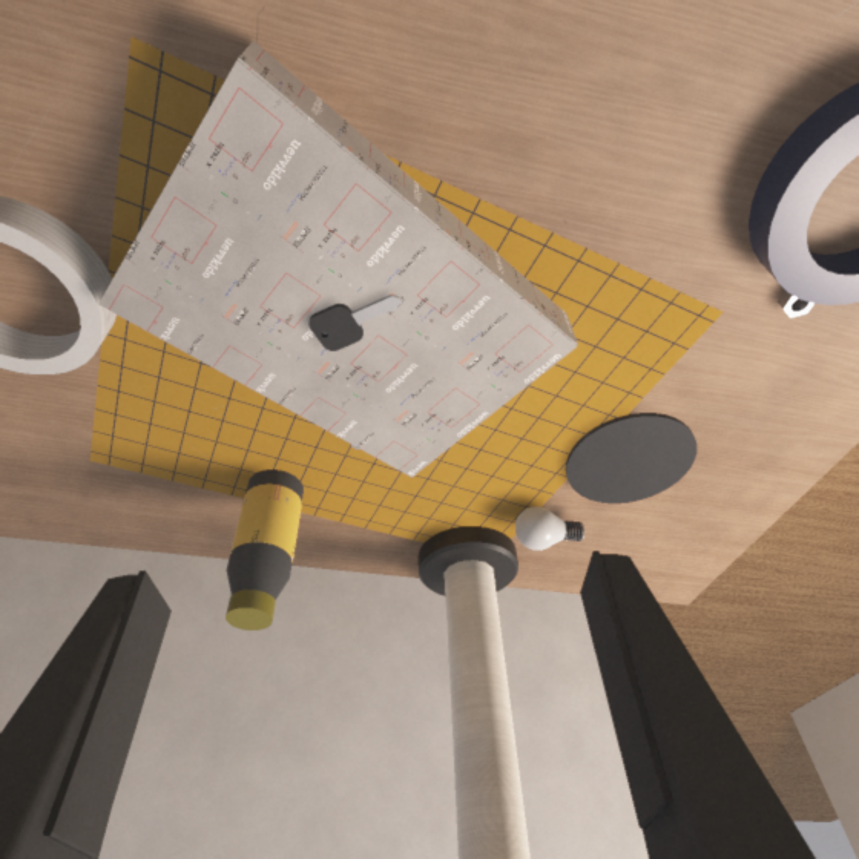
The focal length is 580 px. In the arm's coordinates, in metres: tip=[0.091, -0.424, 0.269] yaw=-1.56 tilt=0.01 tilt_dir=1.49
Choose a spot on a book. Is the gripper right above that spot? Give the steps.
Book: at (319, 241)
Where the gripper would land: (391, 148)
Gap right in the image: about -0.037 m
Gap up in the image: about -0.031 m
Image right, in the arm's axes = (cos(yaw), sin(yaw)) = (cos(-1.56), sin(-1.56)) = (0.011, -1.000)
Image up, in the arm's axes = (-sin(yaw), cos(yaw)) = (1.000, 0.011)
Move = gap right * image right + gap up * image up = -0.037 * (0.011, -1.000) + (-0.031) * (1.000, 0.011) = (-0.031, 0.037) m
Goal = tip + move = (0.091, -0.424) + (-0.031, 0.037) = (0.060, -0.387) m
Length of the move = sqrt((-0.031)^2 + 0.037^2) = 0.048 m
Lined up (within 0.02 m)? 0.048 >= 0.02, so no
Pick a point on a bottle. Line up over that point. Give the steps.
Bottle: at (263, 548)
Where the gripper would land: (391, 148)
Gap right in the image: about -0.101 m
Gap up in the image: about -0.230 m
Image right, in the arm's axes = (cos(yaw), sin(yaw)) = (cos(-1.56), sin(-1.56)) = (0.011, -1.000)
Image up, in the arm's axes = (-sin(yaw), cos(yaw)) = (1.000, 0.011)
Move = gap right * image right + gap up * image up = -0.101 * (0.011, -1.000) + (-0.230) * (1.000, 0.011) = (-0.231, 0.098) m
Goal = tip + move = (0.091, -0.424) + (-0.231, 0.098) = (-0.140, -0.326) m
Length of the move = sqrt((-0.231)^2 + 0.098^2) = 0.251 m
Lined up already (within 0.02 m)? 0.251 >= 0.02, so no
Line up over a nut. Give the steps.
Nut: at (793, 307)
Where the gripper would land: (391, 148)
Gap right in the image: about 0.239 m
Gap up in the image: about -0.098 m
Image right, in the arm's axes = (cos(yaw), sin(yaw)) = (cos(-1.56), sin(-1.56)) = (0.011, -1.000)
Image up, in the arm's axes = (-sin(yaw), cos(yaw)) = (1.000, 0.011)
Move = gap right * image right + gap up * image up = 0.239 * (0.011, -1.000) + (-0.098) * (1.000, 0.011) = (-0.095, -0.240) m
Goal = tip + move = (0.091, -0.424) + (-0.095, -0.240) = (-0.004, -0.664) m
Length of the move = sqrt((-0.095)^2 + (-0.240)^2) = 0.258 m
Lined up already (within 0.02 m)? 0.258 >= 0.02, so no
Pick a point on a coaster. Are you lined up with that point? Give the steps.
Coaster: at (631, 457)
Where the gripper would land: (391, 148)
Gap right in the image: about 0.168 m
Gap up in the image: about -0.227 m
Image right, in the arm's axes = (cos(yaw), sin(yaw)) = (cos(-1.56), sin(-1.56)) = (0.011, -1.000)
Image up, in the arm's axes = (-sin(yaw), cos(yaw)) = (1.000, 0.011)
Move = gap right * image right + gap up * image up = 0.168 * (0.011, -1.000) + (-0.227) * (1.000, 0.011) = (-0.225, -0.170) m
Goal = tip + move = (0.091, -0.424) + (-0.225, -0.170) = (-0.134, -0.594) m
Length of the move = sqrt((-0.225)^2 + (-0.170)^2) = 0.282 m
Lined up (within 0.02 m)? 0.282 >= 0.02, so no
